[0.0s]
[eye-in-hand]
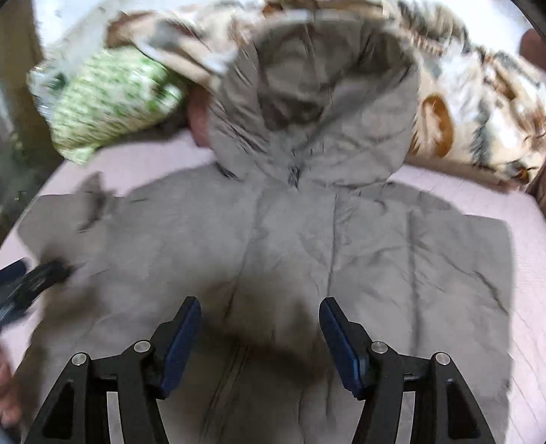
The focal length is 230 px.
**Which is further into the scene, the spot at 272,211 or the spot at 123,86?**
In terms of distance to the camera, between the spot at 272,211 and the spot at 123,86 the larger belongs to the spot at 123,86.

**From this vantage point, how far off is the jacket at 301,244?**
The jacket at 301,244 has a depth from the camera of 19.1 centimeters.

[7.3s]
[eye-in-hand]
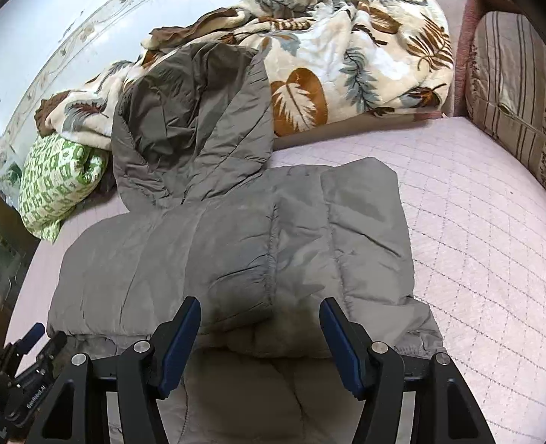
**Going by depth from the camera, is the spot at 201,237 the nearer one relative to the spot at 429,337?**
no

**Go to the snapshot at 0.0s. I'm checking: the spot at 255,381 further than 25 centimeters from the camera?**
no

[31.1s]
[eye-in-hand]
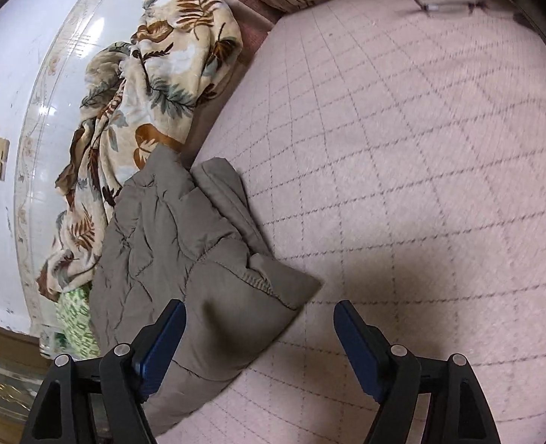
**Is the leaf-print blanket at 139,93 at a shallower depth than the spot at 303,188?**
no

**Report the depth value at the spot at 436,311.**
Along the camera's viewing axis, the spot at 436,311 is 9.2 centimeters out.

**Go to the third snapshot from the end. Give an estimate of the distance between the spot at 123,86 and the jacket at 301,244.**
The real-world distance between the spot at 123,86 and the jacket at 301,244 is approximately 42.3 centimeters.

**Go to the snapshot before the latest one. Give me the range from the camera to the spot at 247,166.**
The image puts the spot at 247,166 at a depth of 31.3 centimeters.

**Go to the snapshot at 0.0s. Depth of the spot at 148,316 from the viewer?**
The camera sees the spot at 148,316 at a depth of 16.7 centimeters.

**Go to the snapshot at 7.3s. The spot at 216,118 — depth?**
Judging by eye, the spot at 216,118 is 34.1 centimeters from the camera.

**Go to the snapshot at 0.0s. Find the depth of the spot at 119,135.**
Looking through the camera, the spot at 119,135 is about 49.8 centimeters away.

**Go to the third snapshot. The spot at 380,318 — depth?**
The distance from the camera to the spot at 380,318 comes out to 11.5 centimeters.

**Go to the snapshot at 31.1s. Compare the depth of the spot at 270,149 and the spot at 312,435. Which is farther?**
As for the spot at 270,149 and the spot at 312,435, the farther away is the spot at 270,149.

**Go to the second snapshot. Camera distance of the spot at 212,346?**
Looking through the camera, the spot at 212,346 is about 16.7 centimeters away.

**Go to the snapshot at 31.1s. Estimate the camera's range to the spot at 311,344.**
The camera sees the spot at 311,344 at a depth of 14.3 centimeters.

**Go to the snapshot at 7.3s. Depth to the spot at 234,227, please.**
The spot at 234,227 lies at roughly 18.7 centimeters from the camera.

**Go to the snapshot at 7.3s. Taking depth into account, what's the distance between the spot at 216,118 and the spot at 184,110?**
The vector from the spot at 216,118 to the spot at 184,110 has a length of 5.3 centimeters.

